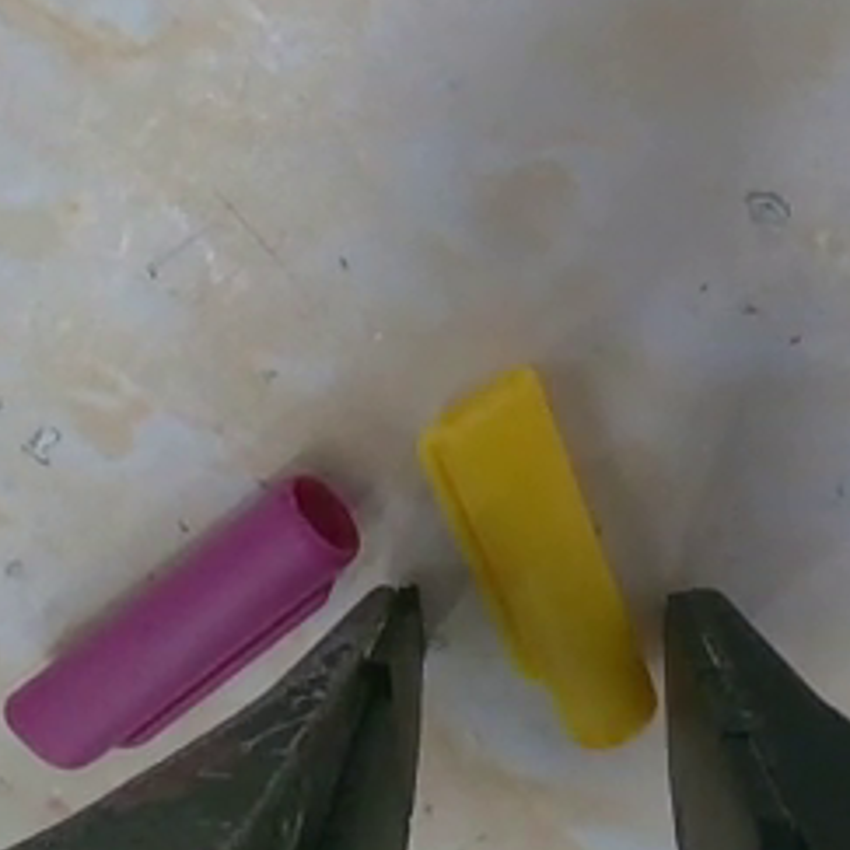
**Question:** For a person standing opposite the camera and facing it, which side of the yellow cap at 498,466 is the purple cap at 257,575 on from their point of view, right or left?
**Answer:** right

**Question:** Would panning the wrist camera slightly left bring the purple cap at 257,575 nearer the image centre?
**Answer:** yes

